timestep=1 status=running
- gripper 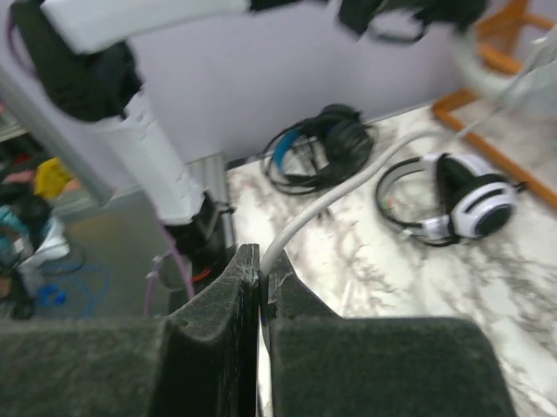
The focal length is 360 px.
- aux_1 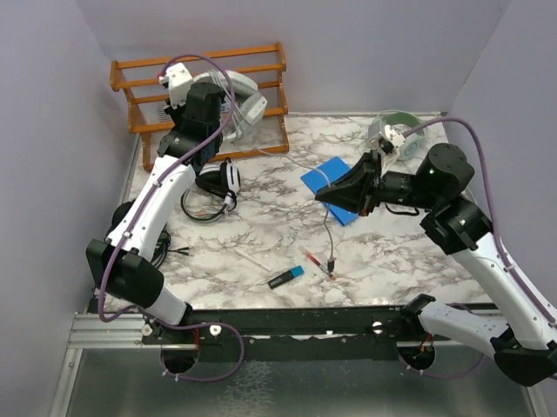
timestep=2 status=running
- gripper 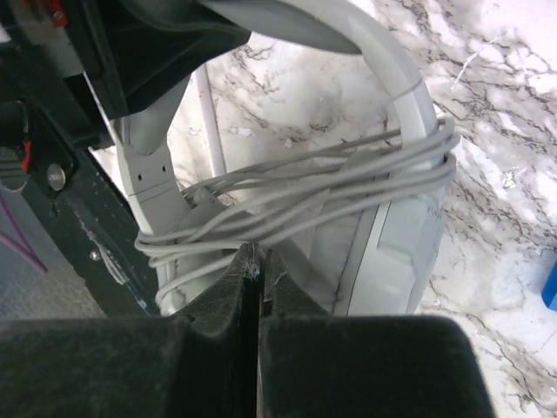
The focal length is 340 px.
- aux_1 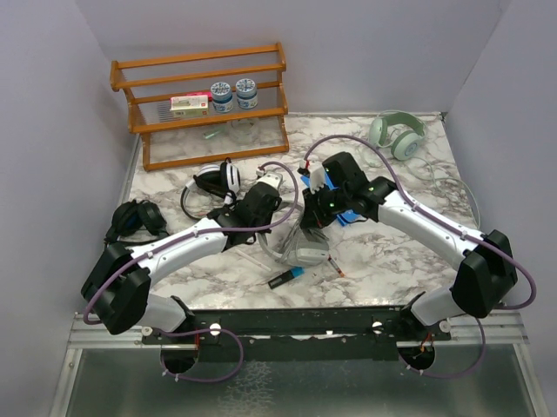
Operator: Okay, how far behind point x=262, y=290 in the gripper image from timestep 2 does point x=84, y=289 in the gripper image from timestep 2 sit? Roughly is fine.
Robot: roughly 32 cm
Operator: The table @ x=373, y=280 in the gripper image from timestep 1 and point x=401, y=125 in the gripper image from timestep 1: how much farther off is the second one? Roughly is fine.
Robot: roughly 21 cm
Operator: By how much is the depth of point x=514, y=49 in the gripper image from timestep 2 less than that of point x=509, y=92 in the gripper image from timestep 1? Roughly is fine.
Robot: 11 cm
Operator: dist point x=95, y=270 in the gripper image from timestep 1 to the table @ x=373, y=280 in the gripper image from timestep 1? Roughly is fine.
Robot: roughly 54 cm
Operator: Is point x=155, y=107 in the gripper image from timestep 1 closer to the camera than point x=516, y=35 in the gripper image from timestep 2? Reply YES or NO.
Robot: NO
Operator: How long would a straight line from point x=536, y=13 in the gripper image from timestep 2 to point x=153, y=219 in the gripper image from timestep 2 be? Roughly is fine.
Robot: roughly 26 cm
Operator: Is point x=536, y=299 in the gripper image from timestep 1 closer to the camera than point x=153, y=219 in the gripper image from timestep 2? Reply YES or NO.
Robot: NO
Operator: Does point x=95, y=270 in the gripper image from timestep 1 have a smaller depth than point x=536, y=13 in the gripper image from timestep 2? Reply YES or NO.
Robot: NO
